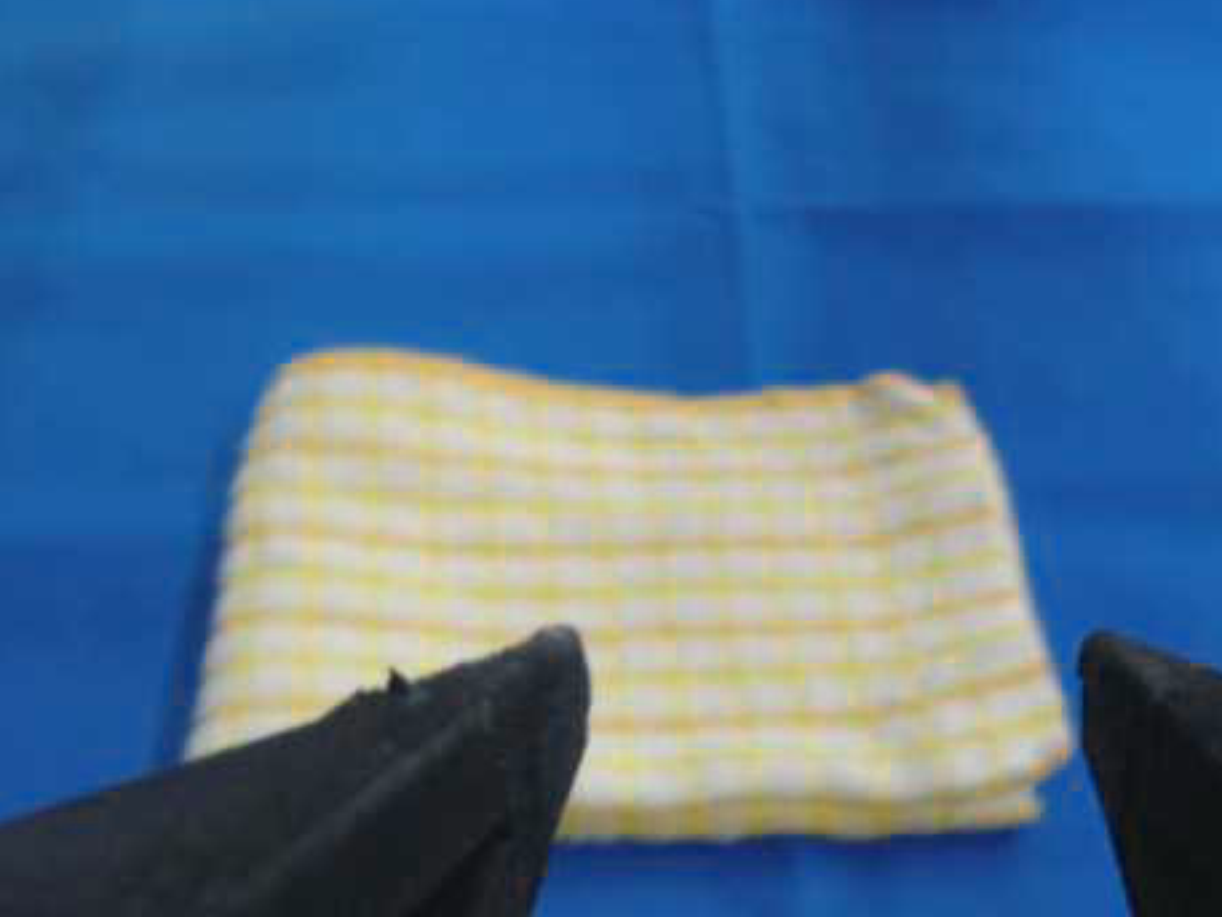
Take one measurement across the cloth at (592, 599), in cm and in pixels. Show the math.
Actual span ~ 18.3 cm
Edge pixels: (222, 582), (1037, 621)
Span in pixels = sqrt((1037 - 222)**2 + (621 - 582)**2) = 816 px
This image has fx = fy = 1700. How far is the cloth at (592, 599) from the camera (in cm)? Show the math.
Depth = focal length * actual span / span in pixels = 1700 * 18.3 / 816 = 38.1 cm
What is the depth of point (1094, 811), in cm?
37.6
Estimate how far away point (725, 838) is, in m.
0.362
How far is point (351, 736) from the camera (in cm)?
12.1
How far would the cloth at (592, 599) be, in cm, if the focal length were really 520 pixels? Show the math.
Depth = focal length * actual span / span in pixels = 520 * 18.3 / 816 = 11.7 cm
